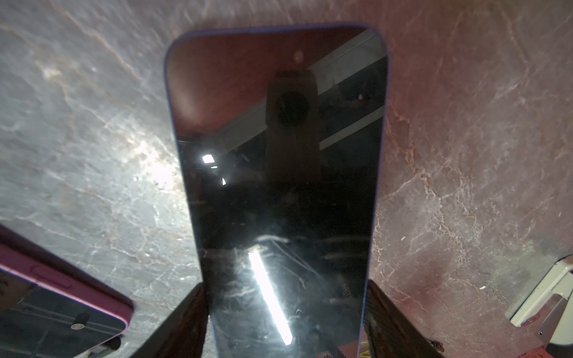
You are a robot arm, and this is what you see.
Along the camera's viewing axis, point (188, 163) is 2.9 inches out.
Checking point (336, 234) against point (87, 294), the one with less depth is point (336, 234).
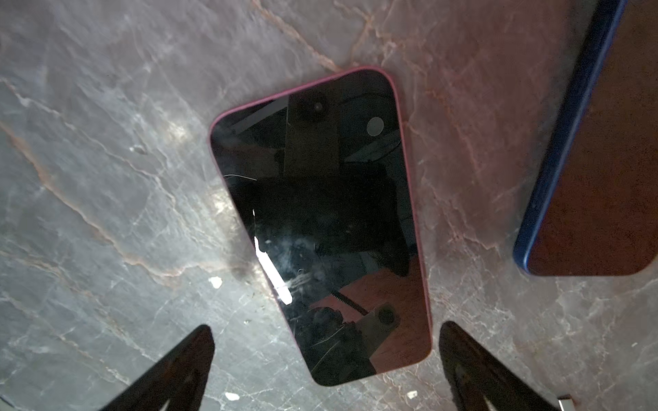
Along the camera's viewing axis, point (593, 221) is 4.2 inches out.
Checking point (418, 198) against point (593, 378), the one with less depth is point (418, 198).
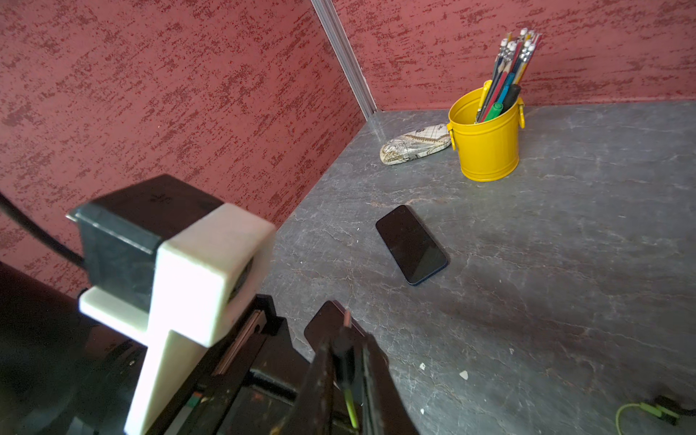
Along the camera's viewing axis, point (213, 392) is 4.0 inches out.
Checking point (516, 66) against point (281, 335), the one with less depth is point (281, 335).
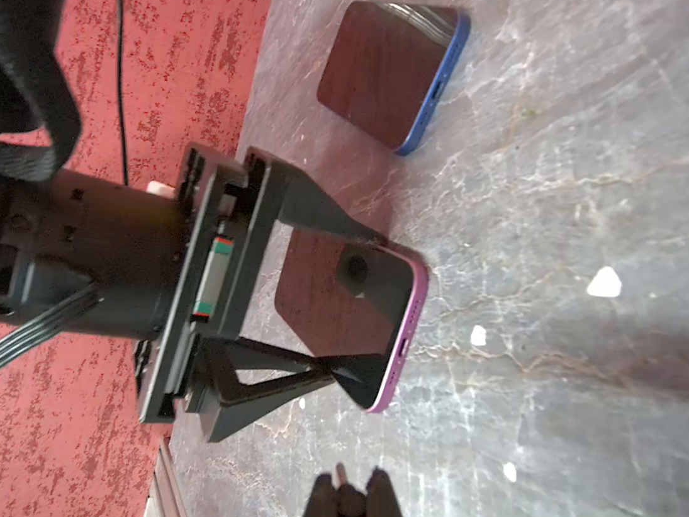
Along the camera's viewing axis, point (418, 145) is 8.7 inches out.
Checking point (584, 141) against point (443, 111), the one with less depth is point (584, 141).
